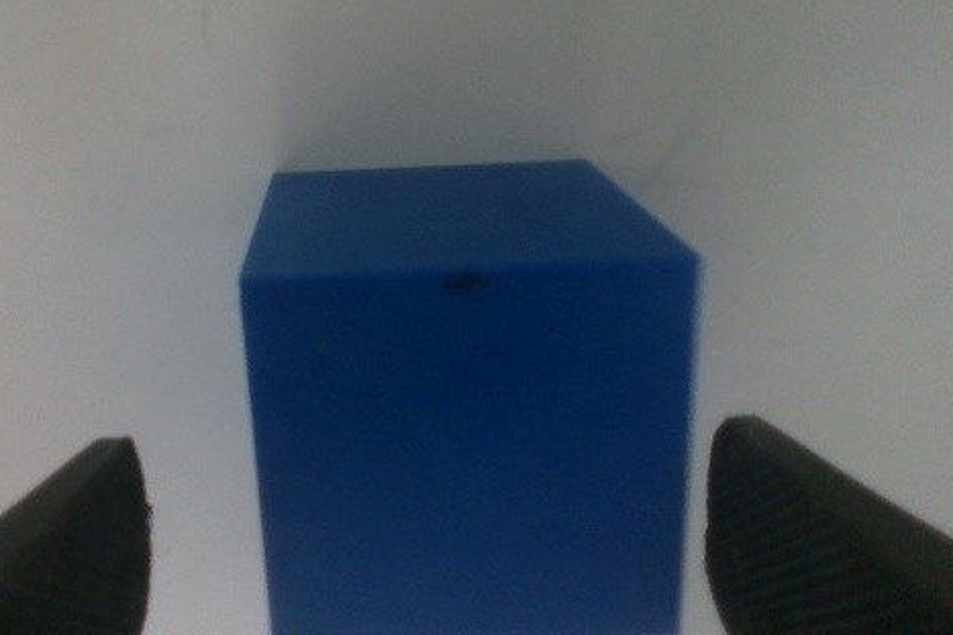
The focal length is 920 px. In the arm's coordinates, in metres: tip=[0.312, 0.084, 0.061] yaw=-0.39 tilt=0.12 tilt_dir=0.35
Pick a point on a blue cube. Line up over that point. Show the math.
Blue cube: pixel (464, 391)
Spot straight below the gripper: (433, 508)
Gap right in the picture ≈ 0.004 m
Gap up in the picture ≈ 0.018 m
Picture right, in the arm's axes = (cos(yaw), sin(yaw)) = (cos(-0.39), sin(-0.39)) = (0.925, -0.380)
Picture up, in the arm's axes = (-sin(yaw), cos(yaw)) = (0.380, 0.925)
Move = gap right × picture right + gap up × picture up = 0.004 × (0.925, -0.380) + 0.018 × (0.380, 0.925) = (0.011, 0.015) m
New position = tip + move = (0.312, 0.084) + (0.011, 0.015) = (0.323, 0.099) m
Distance to move = √(0.011² + 0.015²) = 0.019 m
Lined up before moving (within 0.02 m)? 0.019 < 0.02, so yes
